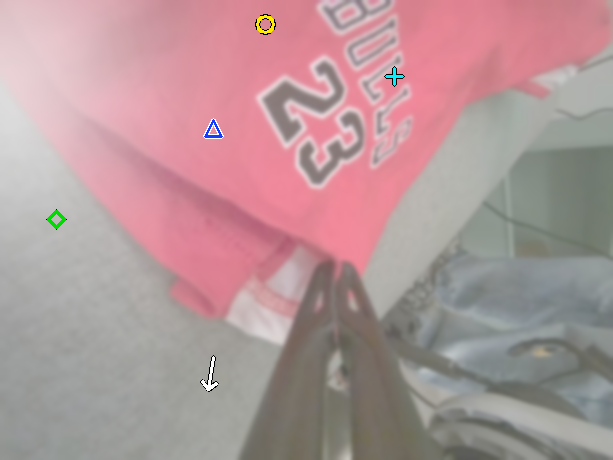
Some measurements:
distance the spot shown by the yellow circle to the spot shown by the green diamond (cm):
7
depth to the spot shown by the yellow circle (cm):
9
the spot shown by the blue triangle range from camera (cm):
8
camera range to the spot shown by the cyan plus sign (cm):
12
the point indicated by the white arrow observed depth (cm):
11
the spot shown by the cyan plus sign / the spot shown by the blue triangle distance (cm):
7
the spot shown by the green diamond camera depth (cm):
7
